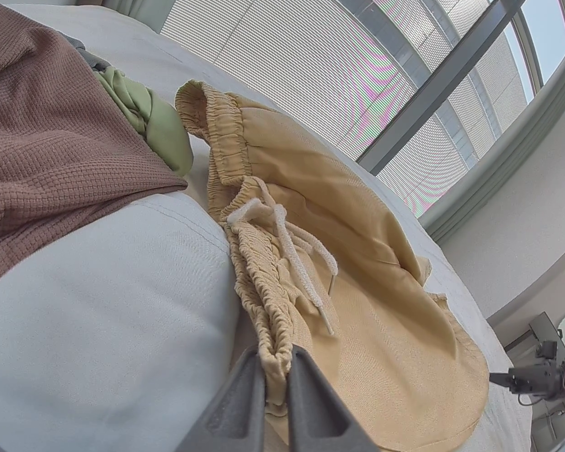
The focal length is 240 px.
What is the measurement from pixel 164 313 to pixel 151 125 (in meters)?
0.145

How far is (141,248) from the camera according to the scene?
3.72 inches

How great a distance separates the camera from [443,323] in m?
0.282

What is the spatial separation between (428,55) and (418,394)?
1641mm

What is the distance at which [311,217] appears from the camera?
0.730 ft

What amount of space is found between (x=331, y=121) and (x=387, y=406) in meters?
1.347

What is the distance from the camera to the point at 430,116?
1.241 meters

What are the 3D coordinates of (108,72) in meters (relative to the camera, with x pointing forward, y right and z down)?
(0.143, -0.143, -0.128)

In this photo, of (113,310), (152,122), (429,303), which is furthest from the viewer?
(429,303)

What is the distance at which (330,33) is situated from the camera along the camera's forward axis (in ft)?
3.076

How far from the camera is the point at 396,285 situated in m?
0.254

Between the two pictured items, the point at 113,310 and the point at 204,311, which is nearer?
the point at 113,310

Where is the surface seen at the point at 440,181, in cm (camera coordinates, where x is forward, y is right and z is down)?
(159.2, 121.1, -33.6)

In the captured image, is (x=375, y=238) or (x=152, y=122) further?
(x=375, y=238)

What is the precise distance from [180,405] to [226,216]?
117 millimetres

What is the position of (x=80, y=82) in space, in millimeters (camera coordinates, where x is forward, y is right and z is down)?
(110, -136, -97)

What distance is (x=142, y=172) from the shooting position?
0.123 metres

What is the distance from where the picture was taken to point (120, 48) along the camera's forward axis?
32.6 cm

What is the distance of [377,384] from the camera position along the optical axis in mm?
156

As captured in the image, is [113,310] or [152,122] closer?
[113,310]

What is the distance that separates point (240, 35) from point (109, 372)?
1229 mm

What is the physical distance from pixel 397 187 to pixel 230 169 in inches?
63.45

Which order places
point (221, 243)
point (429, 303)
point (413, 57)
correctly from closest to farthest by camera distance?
point (221, 243)
point (429, 303)
point (413, 57)
